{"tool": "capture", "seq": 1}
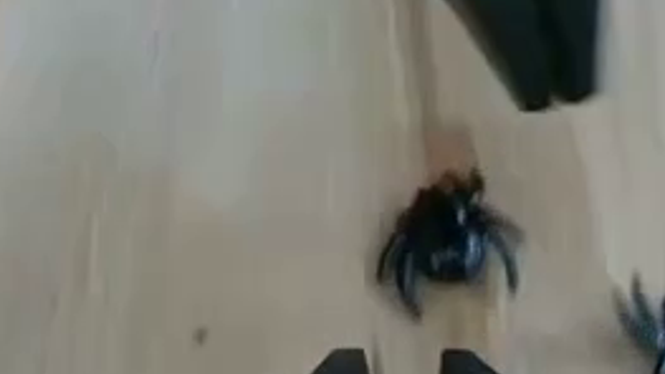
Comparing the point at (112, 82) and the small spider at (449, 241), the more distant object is the point at (112, 82).
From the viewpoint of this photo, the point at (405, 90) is 0.177 meters away.
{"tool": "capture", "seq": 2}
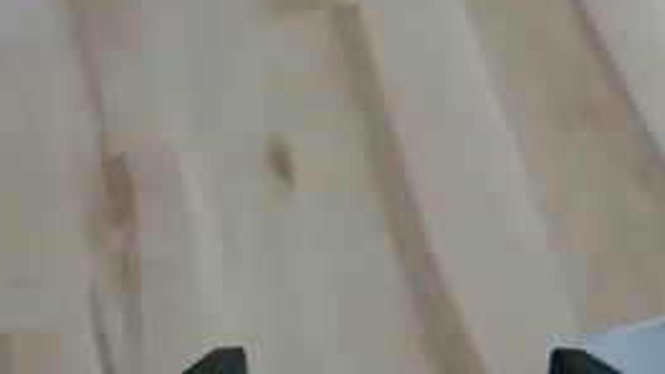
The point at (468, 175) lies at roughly 0.326 meters from the camera.
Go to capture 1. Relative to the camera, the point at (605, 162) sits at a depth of 0.163 meters.
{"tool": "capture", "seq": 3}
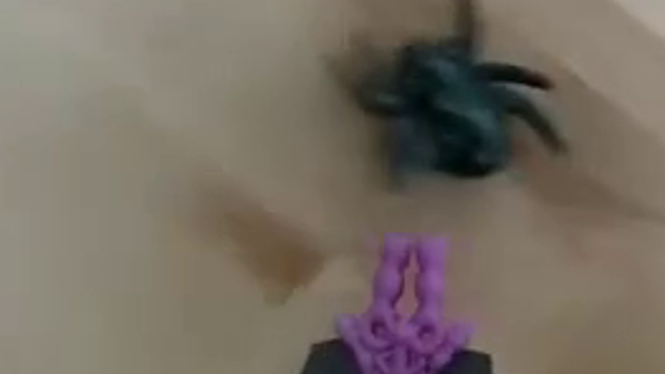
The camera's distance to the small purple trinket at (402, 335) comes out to 0.106 meters.
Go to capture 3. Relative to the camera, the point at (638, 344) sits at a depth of 0.124 meters.
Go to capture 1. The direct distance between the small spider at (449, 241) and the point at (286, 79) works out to 0.054 meters.
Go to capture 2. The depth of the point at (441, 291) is 0.306 meters.
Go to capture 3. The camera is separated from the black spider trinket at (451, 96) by 0.120 meters.
